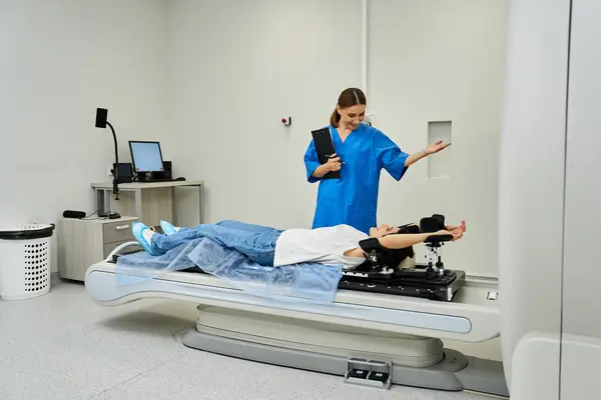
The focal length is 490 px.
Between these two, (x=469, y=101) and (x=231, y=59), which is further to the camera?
(x=231, y=59)

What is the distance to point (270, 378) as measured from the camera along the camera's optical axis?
2.18m

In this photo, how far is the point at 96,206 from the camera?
4410 mm

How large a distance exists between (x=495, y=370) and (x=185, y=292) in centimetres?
147

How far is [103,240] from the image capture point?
12.5 ft

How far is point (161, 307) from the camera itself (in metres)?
3.31

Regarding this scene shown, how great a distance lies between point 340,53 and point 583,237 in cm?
335

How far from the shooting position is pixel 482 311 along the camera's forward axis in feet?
6.08

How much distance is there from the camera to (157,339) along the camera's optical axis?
8.79 feet

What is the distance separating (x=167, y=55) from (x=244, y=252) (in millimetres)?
3356

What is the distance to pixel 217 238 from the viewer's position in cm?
256

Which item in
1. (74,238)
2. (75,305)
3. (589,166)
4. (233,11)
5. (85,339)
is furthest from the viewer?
(233,11)

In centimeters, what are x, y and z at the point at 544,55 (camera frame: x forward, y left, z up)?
(122, -60, 36)

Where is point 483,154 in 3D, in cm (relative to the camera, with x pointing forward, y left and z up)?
(374, -138, 34)

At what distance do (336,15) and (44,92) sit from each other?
246cm

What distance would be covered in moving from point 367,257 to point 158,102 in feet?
11.6

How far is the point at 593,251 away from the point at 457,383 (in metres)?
1.08

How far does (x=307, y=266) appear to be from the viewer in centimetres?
230

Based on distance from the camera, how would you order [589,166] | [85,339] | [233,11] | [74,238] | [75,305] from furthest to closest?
[233,11], [74,238], [75,305], [85,339], [589,166]

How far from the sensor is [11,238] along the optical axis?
345 cm

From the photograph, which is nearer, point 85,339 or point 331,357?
point 331,357

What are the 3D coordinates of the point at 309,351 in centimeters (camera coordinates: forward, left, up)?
(230, -4, -71)

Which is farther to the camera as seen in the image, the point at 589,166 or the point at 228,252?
the point at 228,252
